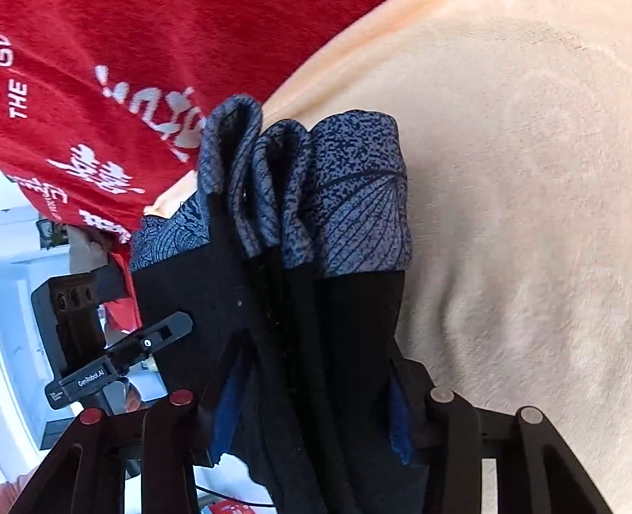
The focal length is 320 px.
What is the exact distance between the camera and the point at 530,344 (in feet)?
0.320

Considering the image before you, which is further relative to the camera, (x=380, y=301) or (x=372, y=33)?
(x=372, y=33)

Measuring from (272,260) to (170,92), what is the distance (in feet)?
0.604

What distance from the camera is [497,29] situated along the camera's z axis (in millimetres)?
91

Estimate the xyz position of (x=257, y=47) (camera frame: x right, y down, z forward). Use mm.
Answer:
(-34, -123, 155)

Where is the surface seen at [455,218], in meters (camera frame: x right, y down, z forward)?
(0.059, -0.016, 0.125)

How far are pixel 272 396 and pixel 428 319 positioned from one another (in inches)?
3.09

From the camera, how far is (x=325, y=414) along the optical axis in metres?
0.096

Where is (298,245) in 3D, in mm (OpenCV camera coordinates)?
(-5, -3, 95)

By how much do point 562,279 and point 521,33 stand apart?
0.324 ft

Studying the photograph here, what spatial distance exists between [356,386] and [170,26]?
0.658 ft

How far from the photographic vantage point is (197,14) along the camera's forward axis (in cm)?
12.3

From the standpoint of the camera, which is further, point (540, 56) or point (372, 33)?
point (372, 33)

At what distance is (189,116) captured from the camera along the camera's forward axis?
229mm

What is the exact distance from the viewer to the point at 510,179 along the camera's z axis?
10.3 cm

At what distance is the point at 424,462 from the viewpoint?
65mm

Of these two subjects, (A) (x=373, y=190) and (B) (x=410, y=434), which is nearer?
(B) (x=410, y=434)

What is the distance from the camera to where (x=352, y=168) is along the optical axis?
9.5 centimetres

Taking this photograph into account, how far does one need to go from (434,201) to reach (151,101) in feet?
0.726

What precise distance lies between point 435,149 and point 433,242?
42mm

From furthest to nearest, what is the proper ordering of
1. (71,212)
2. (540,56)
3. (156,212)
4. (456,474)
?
(71,212)
(156,212)
(540,56)
(456,474)

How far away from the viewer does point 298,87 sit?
18.8 cm

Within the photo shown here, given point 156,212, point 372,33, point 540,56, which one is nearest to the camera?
point 540,56
